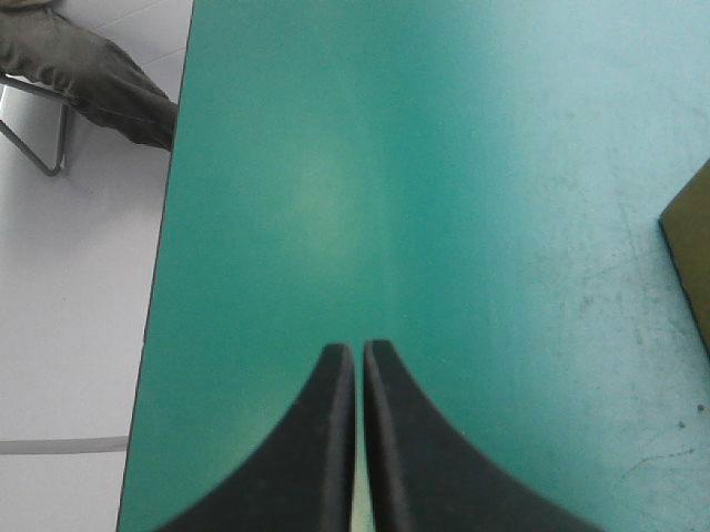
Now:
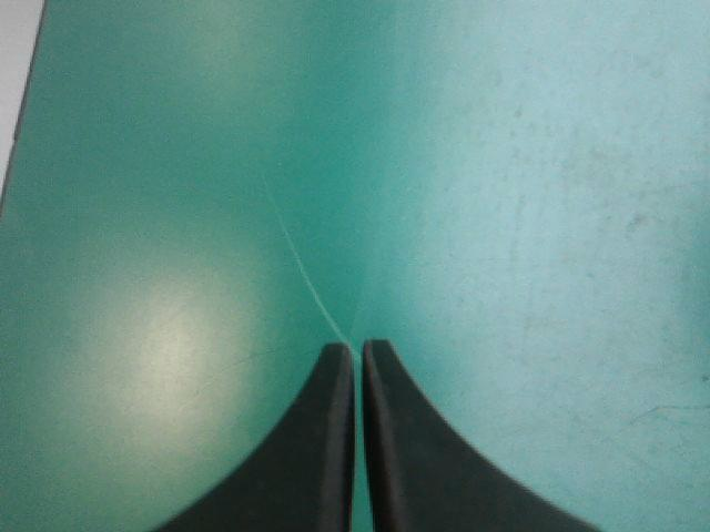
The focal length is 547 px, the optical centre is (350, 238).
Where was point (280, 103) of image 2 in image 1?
[304, 273]
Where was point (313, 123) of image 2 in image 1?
[328, 281]
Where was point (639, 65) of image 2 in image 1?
[557, 185]
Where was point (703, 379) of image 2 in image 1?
[680, 427]
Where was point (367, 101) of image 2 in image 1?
[362, 257]
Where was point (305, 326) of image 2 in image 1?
hidden
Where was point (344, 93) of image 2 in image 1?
[346, 255]
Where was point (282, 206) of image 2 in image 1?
[314, 345]
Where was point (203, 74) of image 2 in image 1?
[252, 265]
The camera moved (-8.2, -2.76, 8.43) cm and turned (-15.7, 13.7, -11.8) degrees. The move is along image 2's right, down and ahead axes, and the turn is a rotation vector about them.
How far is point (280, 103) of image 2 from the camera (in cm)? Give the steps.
Same point in image 1: (304, 273)
Lens distortion: small
Without the rotation = (304, 273) rotated by (15.7, -13.7, 11.8) degrees = (174, 94)
Disparity in x = 174 − 280 = -106 px
Pixels from centre = 174 − 350 = -176 px
Depth = (focal length × move right − pixels from centre × move ahead) ÷ disparity = (547 × (-8.2) − (-176) × 8.43) ÷ (-106) = (-4485.4 − (-1483.68)) ÷ (-106) = -3001.72 ÷ (-106) = 28.3 cm
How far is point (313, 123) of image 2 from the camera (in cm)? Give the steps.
Same point in image 1: (328, 281)
Lens distortion: small
Without the rotation = (328, 281) rotated by (15.7, -13.7, 11.8) degrees = (199, 109)
Disparity in x = 199 − 313 = -114 px
Pixels from centre = 199 − 350 = -151 px
Depth = (focal length × move right − pixels from centre × move ahead) ÷ disparity = (547 × (-8.2) − (-151) × 8.43) ÷ (-114) = (-4485.4 − (-1272.93)) ÷ (-114) = -3212.47 ÷ (-114) = 28.2 cm
